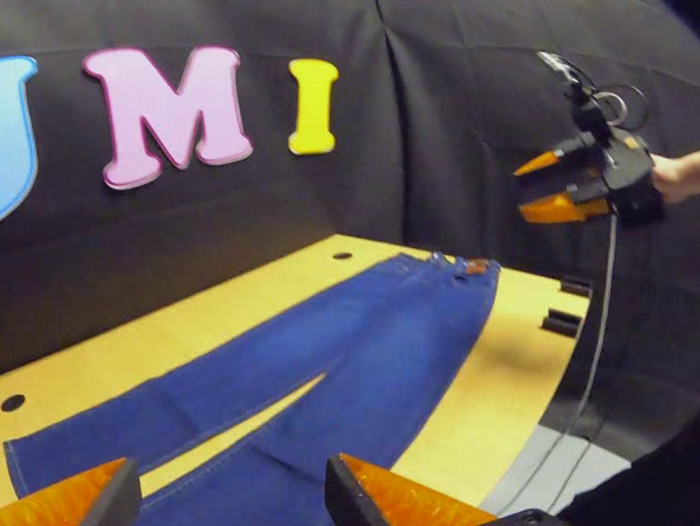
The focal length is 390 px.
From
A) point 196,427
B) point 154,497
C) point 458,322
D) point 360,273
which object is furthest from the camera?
point 360,273

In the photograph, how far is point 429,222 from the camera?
1.32m

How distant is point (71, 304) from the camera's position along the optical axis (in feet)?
1.86

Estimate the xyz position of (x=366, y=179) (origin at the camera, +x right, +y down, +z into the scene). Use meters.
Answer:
(0.062, -0.292, 1.155)

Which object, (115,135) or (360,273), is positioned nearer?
(115,135)

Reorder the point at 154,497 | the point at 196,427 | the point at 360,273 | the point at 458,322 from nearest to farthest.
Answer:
1. the point at 154,497
2. the point at 196,427
3. the point at 458,322
4. the point at 360,273

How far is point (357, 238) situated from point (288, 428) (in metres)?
0.83

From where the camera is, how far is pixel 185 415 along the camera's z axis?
1.435 ft

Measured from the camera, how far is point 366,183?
1.16 meters

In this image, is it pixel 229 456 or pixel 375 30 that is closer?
pixel 229 456

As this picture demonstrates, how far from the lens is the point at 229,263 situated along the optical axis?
844mm

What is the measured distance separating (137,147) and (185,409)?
535 mm

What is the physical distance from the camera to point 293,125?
35.08 inches

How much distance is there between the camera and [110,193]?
57.9cm

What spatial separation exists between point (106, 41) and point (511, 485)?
959 mm

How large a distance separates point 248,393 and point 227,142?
22.87 inches

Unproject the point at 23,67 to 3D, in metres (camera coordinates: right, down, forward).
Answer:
(-0.496, -0.404, 0.372)

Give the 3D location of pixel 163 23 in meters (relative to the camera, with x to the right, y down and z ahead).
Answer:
(-0.319, -0.575, 0.558)

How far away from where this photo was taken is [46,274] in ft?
1.69

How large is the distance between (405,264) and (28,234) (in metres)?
0.81

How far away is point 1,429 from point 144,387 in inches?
10.47

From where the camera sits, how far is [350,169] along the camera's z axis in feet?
3.56

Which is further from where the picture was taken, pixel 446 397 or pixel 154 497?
pixel 446 397
